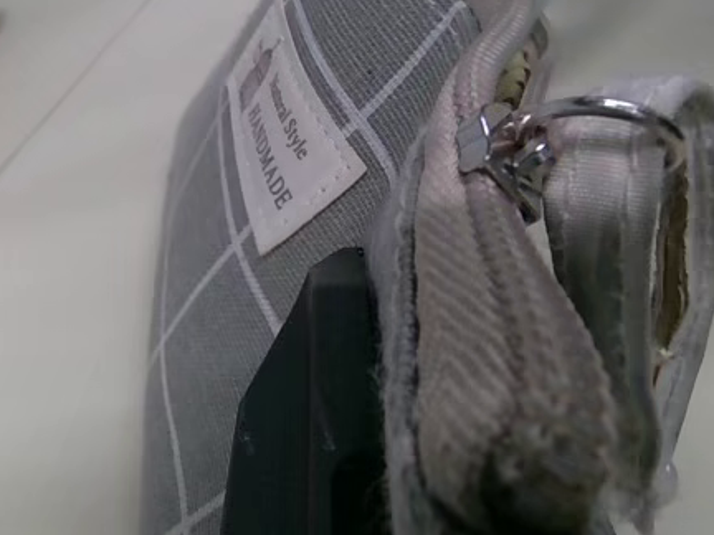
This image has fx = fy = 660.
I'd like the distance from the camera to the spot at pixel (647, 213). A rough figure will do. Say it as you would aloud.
sixty-four millimetres
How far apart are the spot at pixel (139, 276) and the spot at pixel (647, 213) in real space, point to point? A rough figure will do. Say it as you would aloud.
one hundred sixty-one millimetres
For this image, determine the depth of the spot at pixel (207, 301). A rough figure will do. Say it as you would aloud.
one hundred forty millimetres
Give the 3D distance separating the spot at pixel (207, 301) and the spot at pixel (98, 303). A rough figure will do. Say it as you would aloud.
seventy-two millimetres
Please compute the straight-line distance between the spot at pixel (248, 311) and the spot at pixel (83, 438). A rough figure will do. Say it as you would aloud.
sixty-nine millimetres
